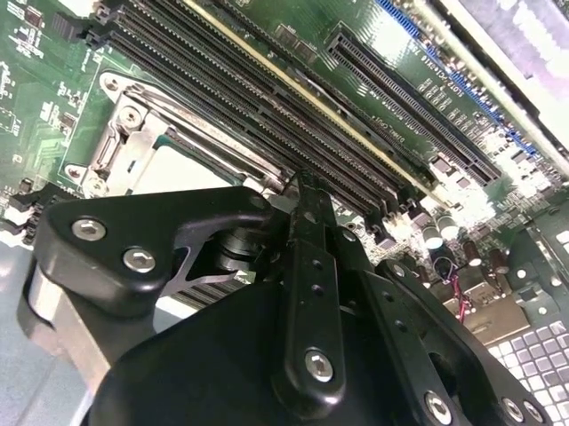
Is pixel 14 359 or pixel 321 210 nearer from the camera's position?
pixel 321 210

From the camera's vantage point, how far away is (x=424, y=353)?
76 millimetres

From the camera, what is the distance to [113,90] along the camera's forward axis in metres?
0.14

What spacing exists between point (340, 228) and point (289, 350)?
6.7 centimetres

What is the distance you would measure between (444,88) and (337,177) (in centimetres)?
5.6

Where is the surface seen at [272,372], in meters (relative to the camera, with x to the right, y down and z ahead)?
(-0.002, 0.029, 0.063)

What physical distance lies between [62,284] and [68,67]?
0.11 meters

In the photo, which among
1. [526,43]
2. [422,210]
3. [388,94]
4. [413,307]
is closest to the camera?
[526,43]

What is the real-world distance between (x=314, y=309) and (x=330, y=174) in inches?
3.78

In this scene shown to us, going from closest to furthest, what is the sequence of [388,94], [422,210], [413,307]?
[413,307] → [388,94] → [422,210]

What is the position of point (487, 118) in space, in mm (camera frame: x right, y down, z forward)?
(81, -37, 139)

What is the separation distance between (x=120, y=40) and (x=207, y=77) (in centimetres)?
3.3

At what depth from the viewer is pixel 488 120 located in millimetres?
139

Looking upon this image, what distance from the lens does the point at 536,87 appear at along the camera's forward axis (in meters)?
0.06

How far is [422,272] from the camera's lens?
0.19 m

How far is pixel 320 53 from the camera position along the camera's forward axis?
0.13 meters

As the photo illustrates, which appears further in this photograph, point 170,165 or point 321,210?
point 170,165

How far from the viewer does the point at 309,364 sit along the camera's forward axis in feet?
0.20

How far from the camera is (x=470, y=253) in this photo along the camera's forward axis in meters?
0.18

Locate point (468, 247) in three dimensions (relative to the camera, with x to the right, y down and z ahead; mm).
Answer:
(95, 18, 179)

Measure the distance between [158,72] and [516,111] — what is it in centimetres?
12.0

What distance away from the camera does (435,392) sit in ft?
0.22

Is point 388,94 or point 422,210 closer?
point 388,94
